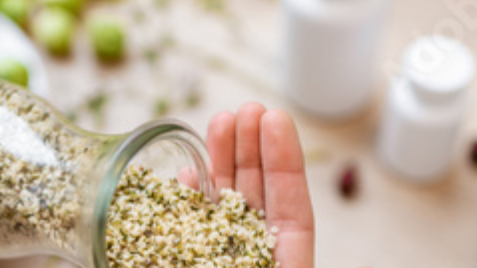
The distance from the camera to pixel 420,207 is 71.5cm.
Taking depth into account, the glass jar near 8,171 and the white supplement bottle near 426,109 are 26.5cm apart.
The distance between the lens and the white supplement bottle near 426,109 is 67.8cm.
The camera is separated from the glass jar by 53.5cm.
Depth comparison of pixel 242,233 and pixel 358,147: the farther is pixel 358,147.
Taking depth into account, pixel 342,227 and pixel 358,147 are 6.1cm apart.
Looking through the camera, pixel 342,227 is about 70.6cm away.
